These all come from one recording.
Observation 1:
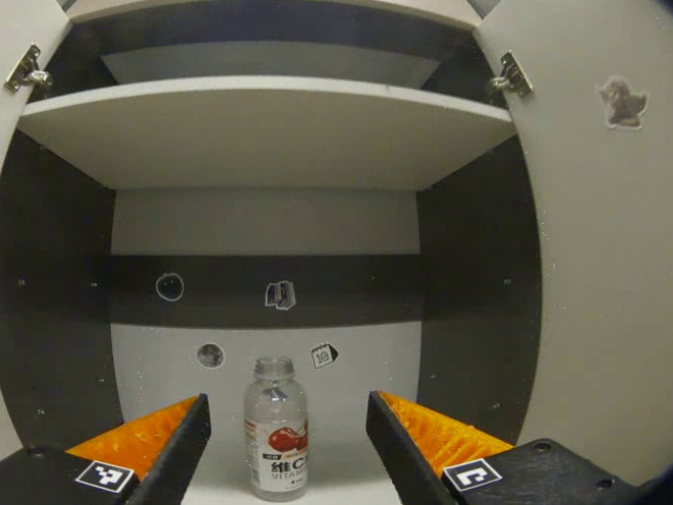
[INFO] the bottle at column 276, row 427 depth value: 0.25 meters.
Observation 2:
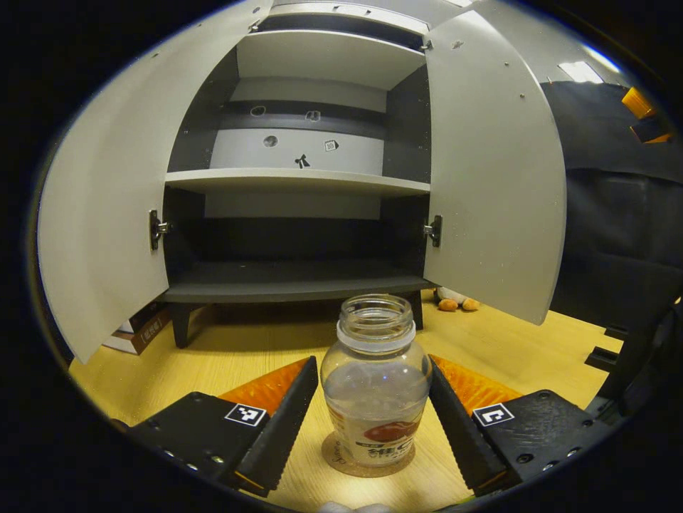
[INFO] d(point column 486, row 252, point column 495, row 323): 0.30 meters.
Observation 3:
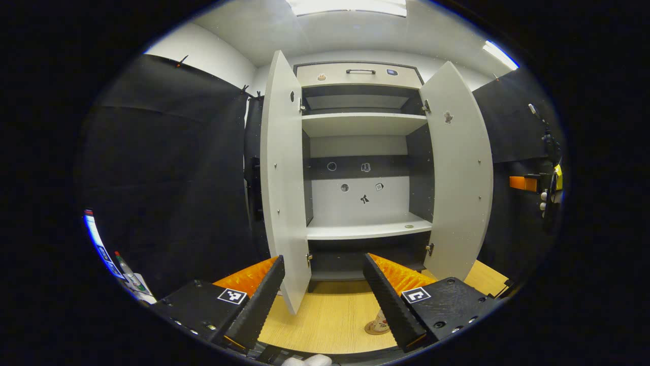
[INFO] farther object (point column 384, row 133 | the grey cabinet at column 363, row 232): Point column 384, row 133.
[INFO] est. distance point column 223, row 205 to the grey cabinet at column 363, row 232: 0.84 meters.
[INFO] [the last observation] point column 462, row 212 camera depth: 0.32 meters.
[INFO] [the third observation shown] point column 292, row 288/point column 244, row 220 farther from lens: Point column 244, row 220.
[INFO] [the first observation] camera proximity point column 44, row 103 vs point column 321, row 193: Point column 44, row 103.
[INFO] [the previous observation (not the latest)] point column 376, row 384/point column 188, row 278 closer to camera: Point column 376, row 384.
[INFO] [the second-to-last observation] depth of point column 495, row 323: 0.43 meters.
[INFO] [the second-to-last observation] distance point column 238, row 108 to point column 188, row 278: 0.51 meters.
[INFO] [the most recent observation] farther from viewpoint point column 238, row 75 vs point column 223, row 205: Point column 238, row 75.
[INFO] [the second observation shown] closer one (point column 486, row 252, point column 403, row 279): Point column 486, row 252.
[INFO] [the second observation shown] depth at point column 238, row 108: 0.46 meters.
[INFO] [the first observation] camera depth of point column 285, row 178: 0.43 meters.
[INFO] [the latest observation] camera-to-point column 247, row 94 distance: 1.00 meters.
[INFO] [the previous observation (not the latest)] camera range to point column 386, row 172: 0.58 meters.
